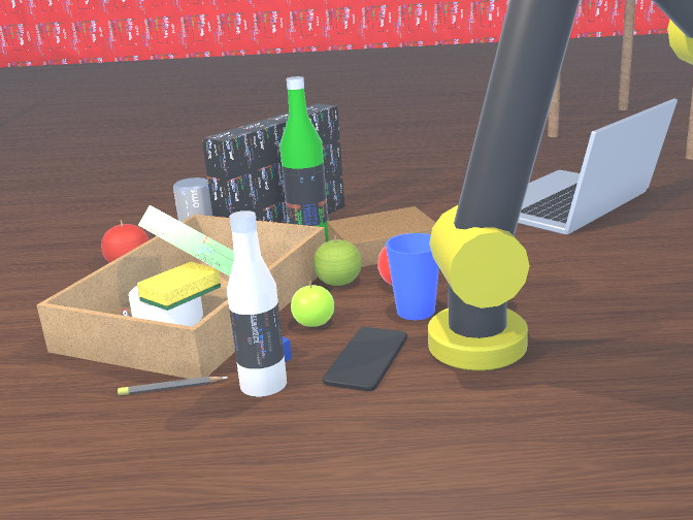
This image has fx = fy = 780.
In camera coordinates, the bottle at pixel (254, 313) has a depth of 37 inches.
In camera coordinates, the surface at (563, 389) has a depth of 38 inches.
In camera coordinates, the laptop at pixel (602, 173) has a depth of 55 inches.
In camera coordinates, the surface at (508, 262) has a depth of 38 inches.
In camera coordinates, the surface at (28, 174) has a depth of 80 inches.
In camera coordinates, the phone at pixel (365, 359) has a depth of 41 inches.
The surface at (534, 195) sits 63 inches from the camera.
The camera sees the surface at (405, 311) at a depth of 45 inches.
